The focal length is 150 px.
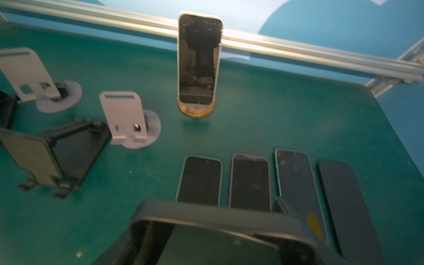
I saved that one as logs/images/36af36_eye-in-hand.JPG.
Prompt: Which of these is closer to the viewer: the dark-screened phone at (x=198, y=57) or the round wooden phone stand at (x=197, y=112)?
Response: dark-screened phone

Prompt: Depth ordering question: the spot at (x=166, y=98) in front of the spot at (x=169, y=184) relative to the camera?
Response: No

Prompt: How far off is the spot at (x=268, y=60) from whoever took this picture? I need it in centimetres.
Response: 45.4

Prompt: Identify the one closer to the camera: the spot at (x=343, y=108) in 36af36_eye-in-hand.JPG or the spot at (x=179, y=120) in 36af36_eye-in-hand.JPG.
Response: spot at (x=179, y=120) in 36af36_eye-in-hand.JPG

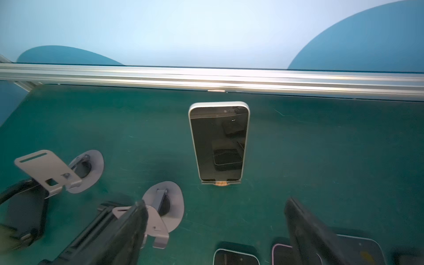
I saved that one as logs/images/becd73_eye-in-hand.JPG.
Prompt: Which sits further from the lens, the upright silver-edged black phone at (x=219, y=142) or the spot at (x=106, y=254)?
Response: upright silver-edged black phone at (x=219, y=142)

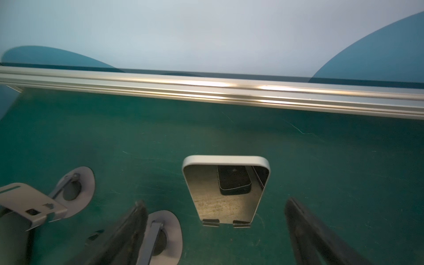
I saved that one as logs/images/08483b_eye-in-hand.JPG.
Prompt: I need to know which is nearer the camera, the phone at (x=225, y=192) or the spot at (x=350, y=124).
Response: phone at (x=225, y=192)

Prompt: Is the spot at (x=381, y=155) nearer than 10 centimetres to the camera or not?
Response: No

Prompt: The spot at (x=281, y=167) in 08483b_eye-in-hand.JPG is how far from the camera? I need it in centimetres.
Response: 27.1

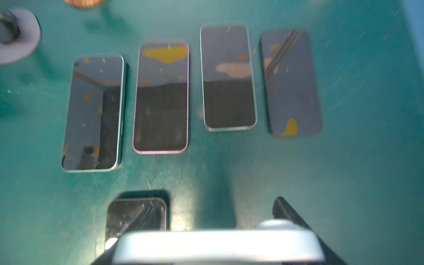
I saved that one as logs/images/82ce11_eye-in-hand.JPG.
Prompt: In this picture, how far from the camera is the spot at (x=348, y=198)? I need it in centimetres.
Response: 18.8

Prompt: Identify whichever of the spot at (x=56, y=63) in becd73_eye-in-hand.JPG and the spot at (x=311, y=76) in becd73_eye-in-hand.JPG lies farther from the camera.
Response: spot at (x=56, y=63) in becd73_eye-in-hand.JPG

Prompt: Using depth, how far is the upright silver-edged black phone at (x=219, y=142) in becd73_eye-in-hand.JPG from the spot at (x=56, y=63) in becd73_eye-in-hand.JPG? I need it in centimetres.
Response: 51.4

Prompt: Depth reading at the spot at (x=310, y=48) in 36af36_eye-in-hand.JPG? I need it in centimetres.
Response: 37.7

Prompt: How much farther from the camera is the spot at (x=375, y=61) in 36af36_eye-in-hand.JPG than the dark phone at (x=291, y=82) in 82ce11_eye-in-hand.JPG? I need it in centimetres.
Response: 15.9

